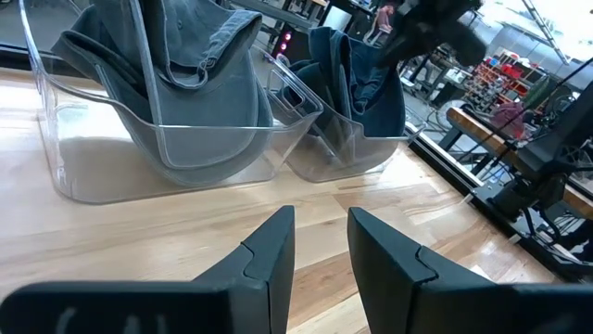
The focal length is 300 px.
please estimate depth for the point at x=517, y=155 57.4 cm
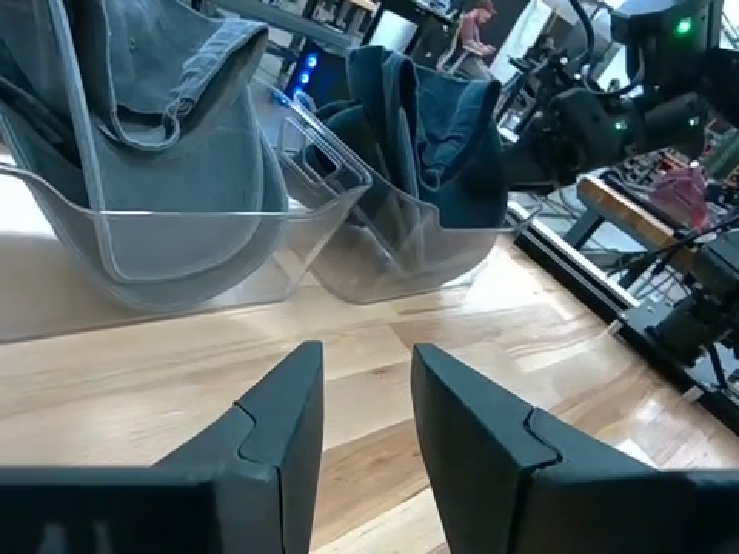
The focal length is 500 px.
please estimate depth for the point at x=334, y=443 28.8 cm
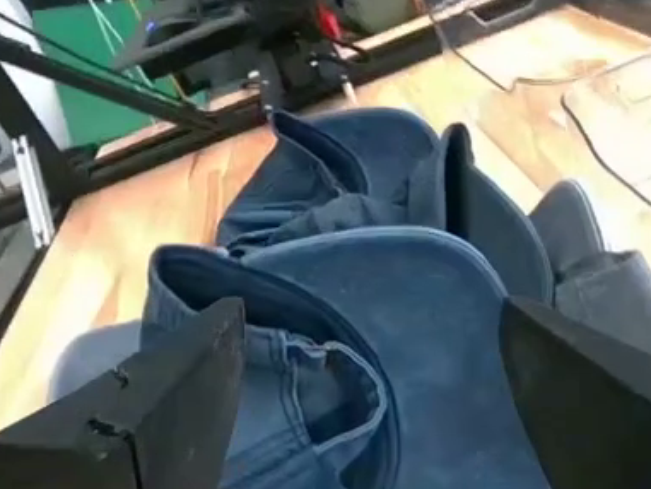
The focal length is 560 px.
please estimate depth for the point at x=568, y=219 32.0 cm
